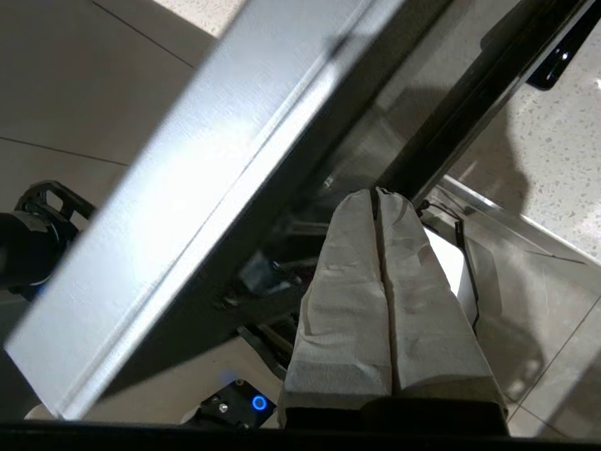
Input: Is the camera more than 800 millimeters away from the spot at pixel (x=500, y=321)? (Y/N)
Output: Y
Input: I'd like to know how much farther the spot at pixel (x=533, y=295) is than the spot at pixel (x=46, y=62) from where the camera is. Roughly is fine.
Output: 216 millimeters
Input: Determine whether the spot at pixel (x=597, y=106) is positioned at a distance of less than 200 millimeters from the camera. (Y/N)
Output: N
Input: the spot at pixel (x=534, y=355) or the spot at pixel (x=79, y=34) nearer to camera
Output: The spot at pixel (x=79, y=34)
Input: Tell me the distance between the spot at pixel (x=597, y=106) and the spot at pixel (x=533, y=295). Roughly is fine.
Output: 887 millimeters
Input: Range to the spot at pixel (x=526, y=277)? Roughly is fine.
Output: 1042 millimeters
